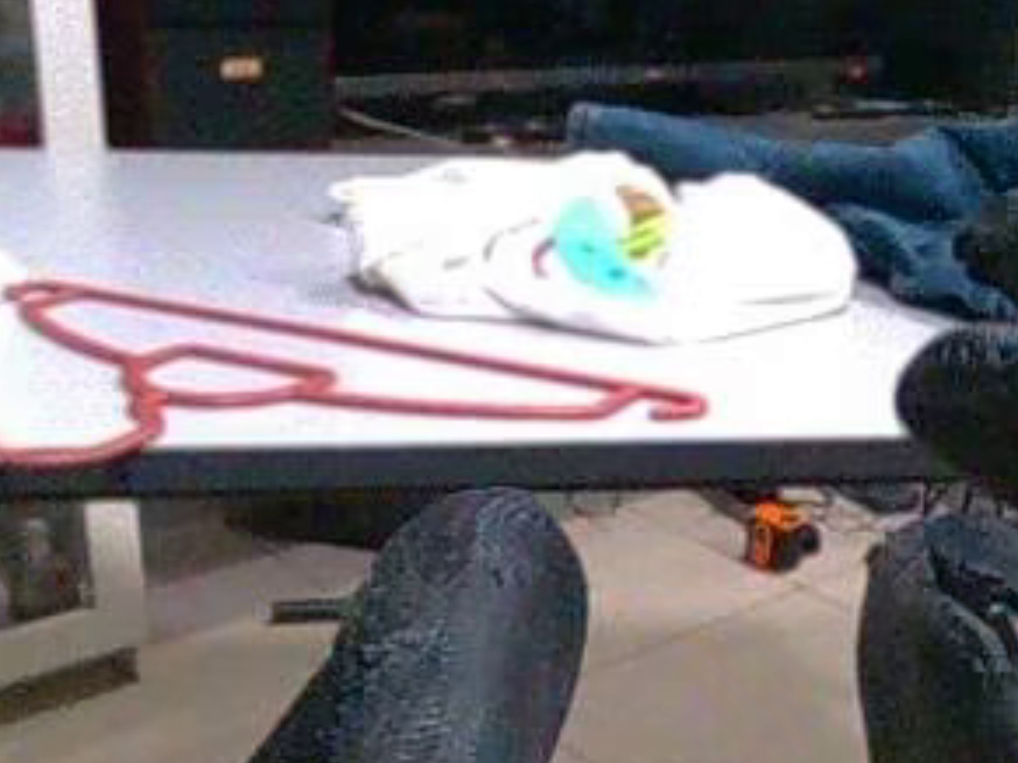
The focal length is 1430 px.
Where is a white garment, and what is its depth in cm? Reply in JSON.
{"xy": [582, 246], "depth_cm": 68.9}
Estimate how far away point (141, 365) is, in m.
0.594
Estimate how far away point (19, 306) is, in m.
0.679
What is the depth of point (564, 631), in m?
0.097
